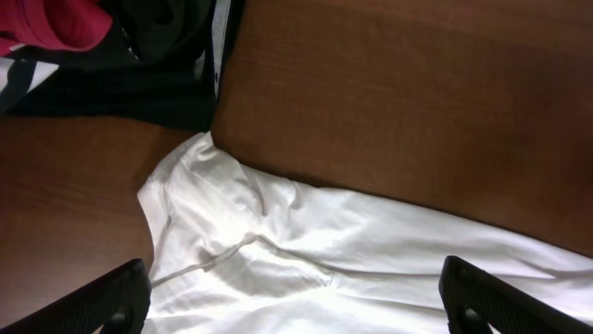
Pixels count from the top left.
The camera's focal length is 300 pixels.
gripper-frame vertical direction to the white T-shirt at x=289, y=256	down
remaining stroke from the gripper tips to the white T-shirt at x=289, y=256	0.177 metres
